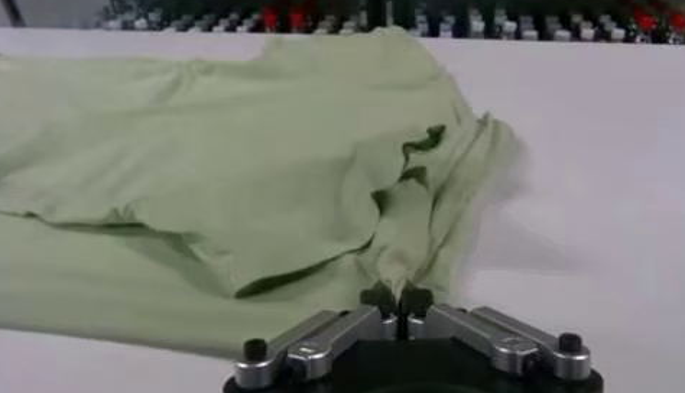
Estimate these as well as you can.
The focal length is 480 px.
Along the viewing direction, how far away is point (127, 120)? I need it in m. I'd estimate 0.411m.
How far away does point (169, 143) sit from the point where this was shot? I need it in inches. Looks like 14.9in.
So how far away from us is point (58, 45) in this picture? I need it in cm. It's 58.5cm away.
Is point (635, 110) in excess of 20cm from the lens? Yep.
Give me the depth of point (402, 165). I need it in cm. 31.3cm from the camera.
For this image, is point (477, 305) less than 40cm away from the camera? Yep.
